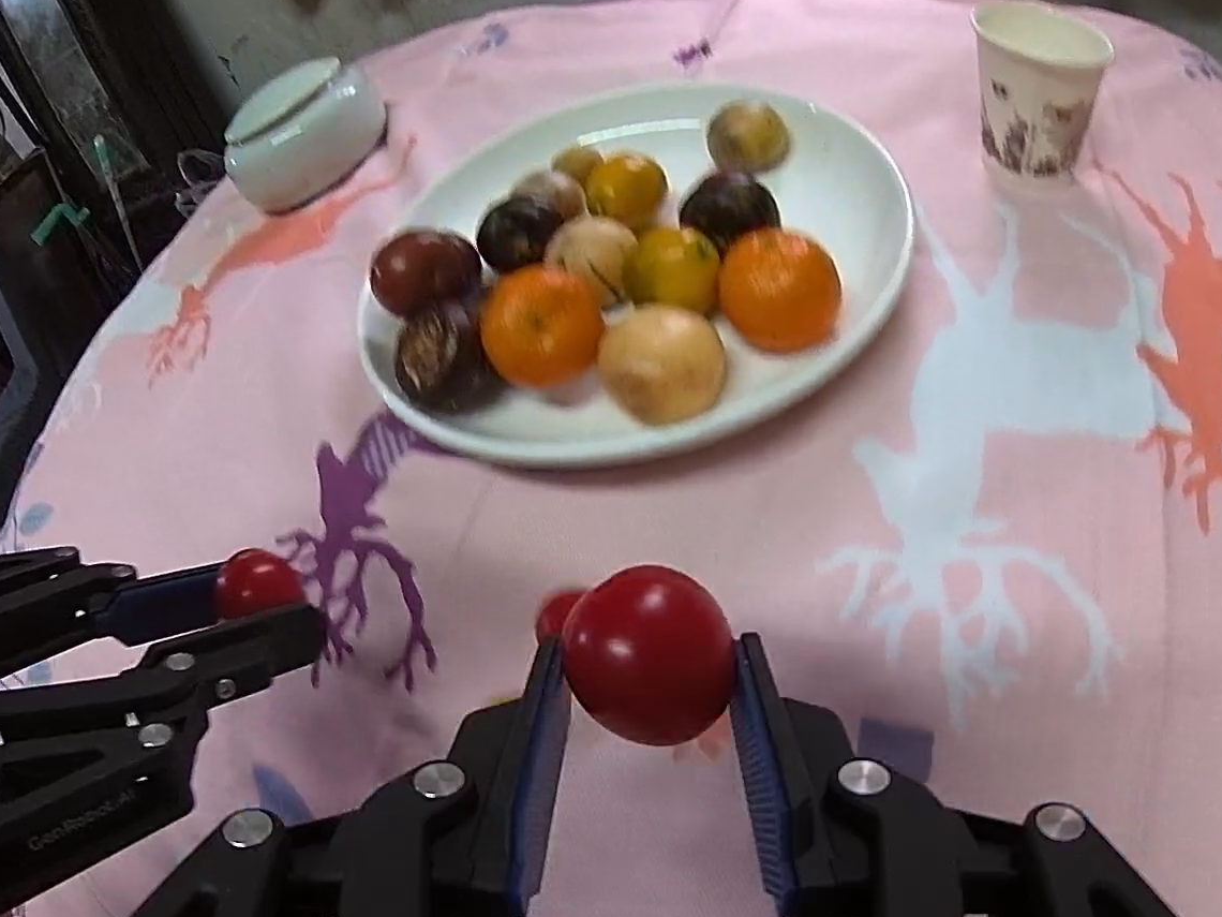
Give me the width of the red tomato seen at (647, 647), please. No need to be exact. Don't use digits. three centimetres
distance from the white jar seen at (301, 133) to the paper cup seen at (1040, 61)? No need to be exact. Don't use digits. forty-seven centimetres
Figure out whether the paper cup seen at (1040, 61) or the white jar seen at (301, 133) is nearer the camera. the paper cup
